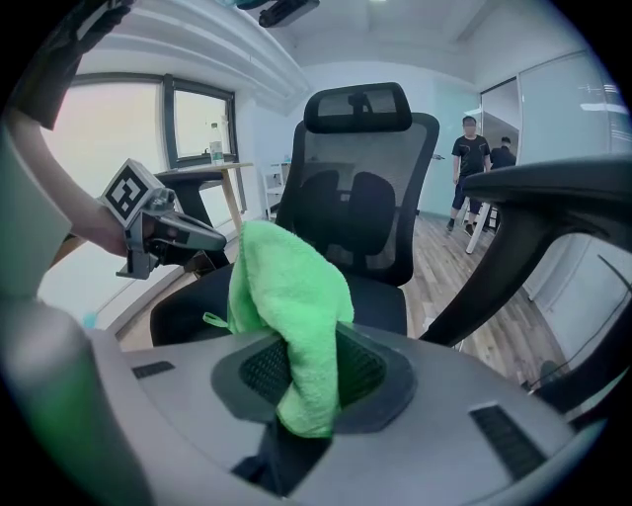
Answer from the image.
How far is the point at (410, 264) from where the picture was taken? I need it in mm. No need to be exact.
About 362 millimetres.

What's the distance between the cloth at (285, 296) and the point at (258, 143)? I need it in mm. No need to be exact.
Around 2510 millimetres, point to point.

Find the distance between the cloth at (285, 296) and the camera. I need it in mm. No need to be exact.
The camera is 87 millimetres from the cloth at (285, 296).

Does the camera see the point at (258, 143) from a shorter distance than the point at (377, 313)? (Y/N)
N

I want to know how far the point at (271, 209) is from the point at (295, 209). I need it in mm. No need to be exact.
Best guess: 2034 millimetres.

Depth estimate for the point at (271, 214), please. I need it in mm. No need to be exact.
It's roughly 2287 millimetres from the lens.

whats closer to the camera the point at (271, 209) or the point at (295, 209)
The point at (295, 209) sits closer.

